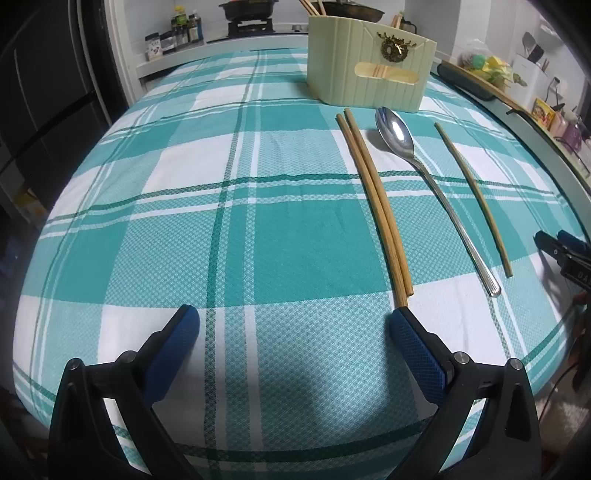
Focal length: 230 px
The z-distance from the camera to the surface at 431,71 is 51.0 cm.
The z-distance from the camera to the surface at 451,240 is 13.6 cm.
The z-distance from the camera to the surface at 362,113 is 24.3 cm.
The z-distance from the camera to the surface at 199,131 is 21.9 cm.
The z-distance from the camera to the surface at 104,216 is 15.1 cm.
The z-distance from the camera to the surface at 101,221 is 14.8 cm.
